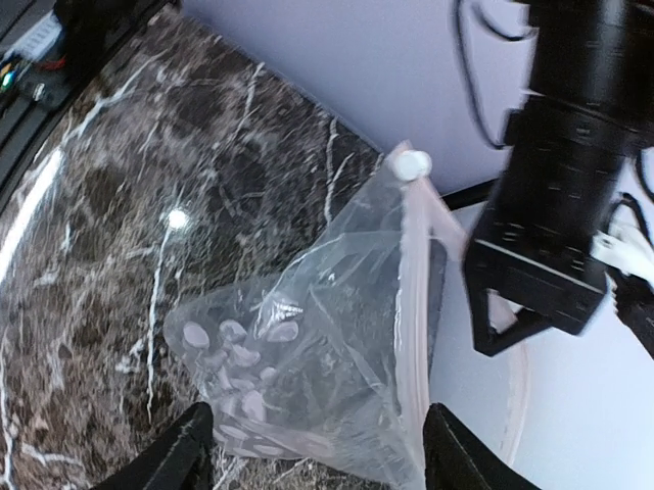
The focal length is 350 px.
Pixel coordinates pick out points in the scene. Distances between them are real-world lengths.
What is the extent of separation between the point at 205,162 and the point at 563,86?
0.409 metres

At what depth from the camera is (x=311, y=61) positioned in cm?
55.1

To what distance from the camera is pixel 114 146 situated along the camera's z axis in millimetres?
358

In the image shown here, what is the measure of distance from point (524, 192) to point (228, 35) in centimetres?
57.8

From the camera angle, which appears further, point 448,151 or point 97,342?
point 448,151

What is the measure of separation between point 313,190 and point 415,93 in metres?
0.258

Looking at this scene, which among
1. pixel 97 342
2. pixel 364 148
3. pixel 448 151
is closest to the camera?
pixel 97 342

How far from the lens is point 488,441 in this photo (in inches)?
18.94

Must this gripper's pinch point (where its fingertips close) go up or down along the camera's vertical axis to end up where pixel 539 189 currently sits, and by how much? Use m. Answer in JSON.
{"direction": "up", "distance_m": 0.075}

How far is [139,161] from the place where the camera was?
1.231 feet

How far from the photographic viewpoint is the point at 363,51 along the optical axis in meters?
0.509

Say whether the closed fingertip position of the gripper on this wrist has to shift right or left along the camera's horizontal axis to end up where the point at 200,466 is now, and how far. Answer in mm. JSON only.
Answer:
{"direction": "left", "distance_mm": 33}

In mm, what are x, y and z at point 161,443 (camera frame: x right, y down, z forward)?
(-37, 47, 68)

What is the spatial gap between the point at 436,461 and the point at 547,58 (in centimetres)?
14.4

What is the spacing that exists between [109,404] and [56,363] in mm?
72

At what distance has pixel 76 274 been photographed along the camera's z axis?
1.020 ft

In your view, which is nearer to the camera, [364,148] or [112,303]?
[112,303]

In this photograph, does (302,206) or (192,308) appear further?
(302,206)

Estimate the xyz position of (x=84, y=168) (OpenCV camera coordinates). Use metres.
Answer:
(-0.266, -0.088, 0.333)

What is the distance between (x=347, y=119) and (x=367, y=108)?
0.167 ft

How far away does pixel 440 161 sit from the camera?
70.1 cm

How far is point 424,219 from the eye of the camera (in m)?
0.167

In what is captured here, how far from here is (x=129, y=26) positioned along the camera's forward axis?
380mm

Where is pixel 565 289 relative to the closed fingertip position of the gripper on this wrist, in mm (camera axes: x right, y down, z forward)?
(95, -35, 17)

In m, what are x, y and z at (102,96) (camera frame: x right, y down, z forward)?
(-0.269, -0.187, 0.354)

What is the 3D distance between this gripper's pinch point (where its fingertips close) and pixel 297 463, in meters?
0.407

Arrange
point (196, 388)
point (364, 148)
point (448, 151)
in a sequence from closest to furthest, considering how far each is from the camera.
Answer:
point (196, 388), point (364, 148), point (448, 151)
